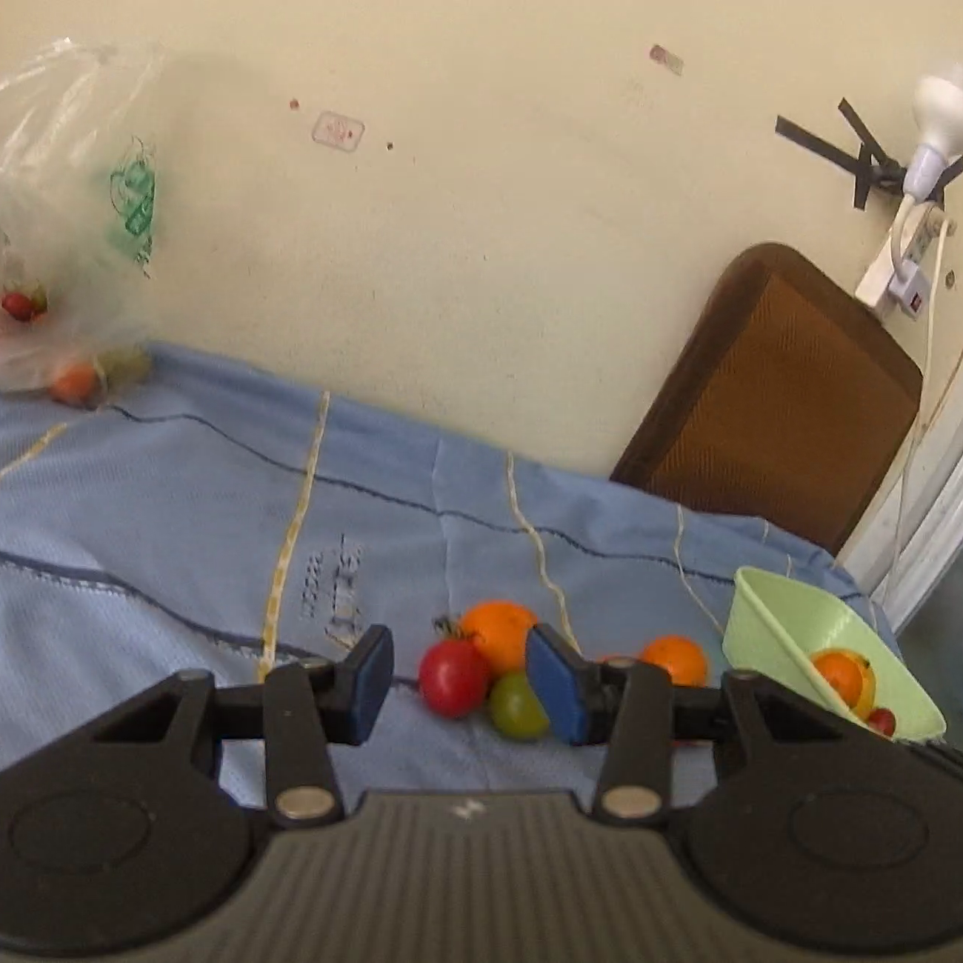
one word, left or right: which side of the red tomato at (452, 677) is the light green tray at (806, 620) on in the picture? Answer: right
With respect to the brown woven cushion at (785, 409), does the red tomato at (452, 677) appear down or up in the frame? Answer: down
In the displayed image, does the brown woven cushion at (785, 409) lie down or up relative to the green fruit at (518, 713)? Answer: up
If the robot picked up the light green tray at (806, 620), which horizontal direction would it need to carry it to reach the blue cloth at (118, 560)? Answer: left
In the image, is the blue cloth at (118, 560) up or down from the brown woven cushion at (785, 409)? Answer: down
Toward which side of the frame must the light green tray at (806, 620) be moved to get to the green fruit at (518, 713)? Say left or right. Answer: left
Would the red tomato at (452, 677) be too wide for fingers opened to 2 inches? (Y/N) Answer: N.
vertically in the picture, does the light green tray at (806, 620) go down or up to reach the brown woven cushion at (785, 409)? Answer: up
